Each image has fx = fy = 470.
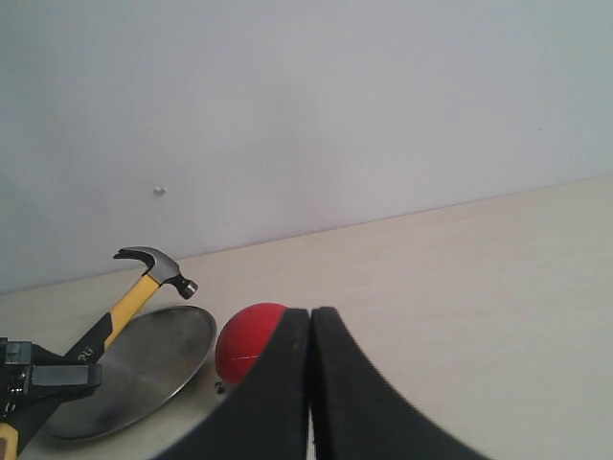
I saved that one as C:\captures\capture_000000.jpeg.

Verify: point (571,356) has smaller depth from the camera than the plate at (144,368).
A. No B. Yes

B

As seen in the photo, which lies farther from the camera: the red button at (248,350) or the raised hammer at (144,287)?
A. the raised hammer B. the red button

A

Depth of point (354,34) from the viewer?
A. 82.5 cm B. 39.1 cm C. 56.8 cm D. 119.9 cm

C

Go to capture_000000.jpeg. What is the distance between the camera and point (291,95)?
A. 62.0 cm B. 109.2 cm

A

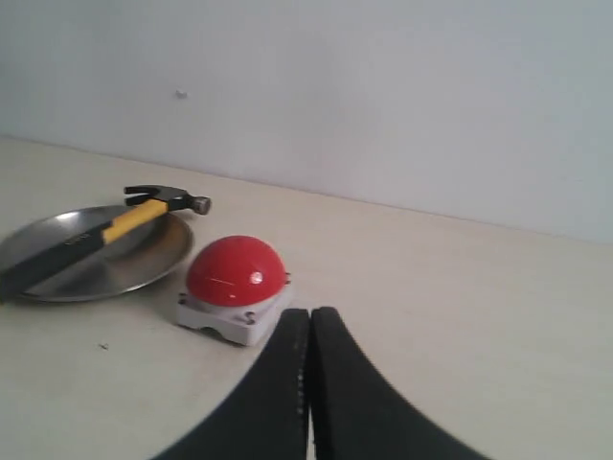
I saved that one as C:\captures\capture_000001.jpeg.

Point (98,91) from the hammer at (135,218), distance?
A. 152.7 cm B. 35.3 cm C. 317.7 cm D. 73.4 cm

B

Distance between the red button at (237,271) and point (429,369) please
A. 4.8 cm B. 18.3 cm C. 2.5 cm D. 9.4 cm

B

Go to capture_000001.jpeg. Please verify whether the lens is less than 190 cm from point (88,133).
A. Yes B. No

A

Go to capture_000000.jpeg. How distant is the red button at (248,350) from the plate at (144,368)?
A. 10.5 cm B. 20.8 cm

B

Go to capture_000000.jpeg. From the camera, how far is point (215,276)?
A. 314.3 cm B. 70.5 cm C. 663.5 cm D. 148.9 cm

B

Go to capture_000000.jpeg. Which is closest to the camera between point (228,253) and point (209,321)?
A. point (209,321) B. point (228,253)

A

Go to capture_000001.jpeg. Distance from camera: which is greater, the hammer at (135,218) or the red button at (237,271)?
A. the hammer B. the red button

A

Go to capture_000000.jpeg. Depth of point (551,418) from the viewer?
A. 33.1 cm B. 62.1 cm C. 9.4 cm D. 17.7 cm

A

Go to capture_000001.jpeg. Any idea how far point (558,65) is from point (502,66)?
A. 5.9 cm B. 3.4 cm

A

